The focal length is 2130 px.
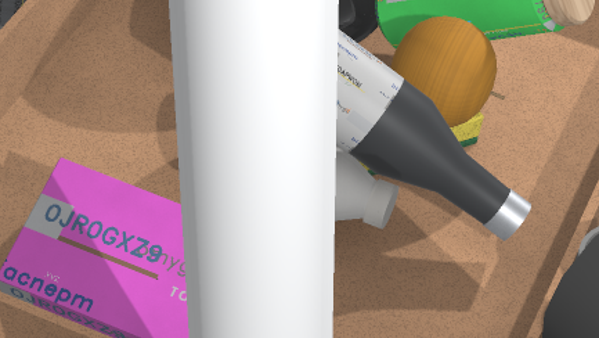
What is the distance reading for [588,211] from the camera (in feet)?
4.41

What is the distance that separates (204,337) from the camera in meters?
0.95

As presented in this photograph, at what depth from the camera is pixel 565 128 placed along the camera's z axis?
152.0cm

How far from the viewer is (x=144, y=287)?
126.9cm

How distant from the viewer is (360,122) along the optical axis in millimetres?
1352

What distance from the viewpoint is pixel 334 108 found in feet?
2.82

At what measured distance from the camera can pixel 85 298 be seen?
4.156ft
